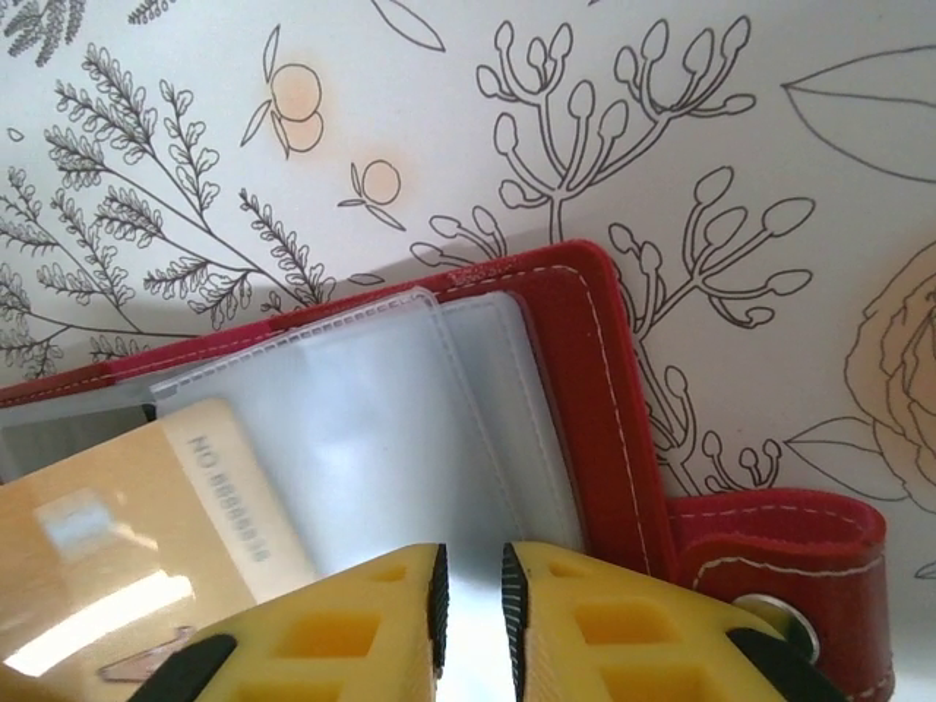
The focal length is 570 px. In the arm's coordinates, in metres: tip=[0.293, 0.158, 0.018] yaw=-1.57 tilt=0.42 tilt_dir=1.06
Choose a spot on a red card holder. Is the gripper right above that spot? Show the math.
Red card holder: at (800, 547)
Where the gripper would land: (481, 564)
Error right in the image: about 0.046 m
Error up in the image: about 0.012 m
Image right, in the arm's axes = (cos(yaw), sin(yaw)) = (cos(-1.57), sin(-1.57)) = (0.001, -1.000)
Image up, in the arm's axes = (-sin(yaw), cos(yaw)) = (1.000, 0.001)
Move = error right * image right + error up * image up = 0.046 * (0.001, -1.000) + 0.012 * (1.000, 0.001) = (0.012, -0.046) m
New position = tip + move = (0.293, 0.158) + (0.012, -0.046) = (0.305, 0.112) m
Length of the move = sqrt(0.012^2 + (-0.046)^2) = 0.048 m
Lined up (within 0.02 m)? 0.048 >= 0.02, so no
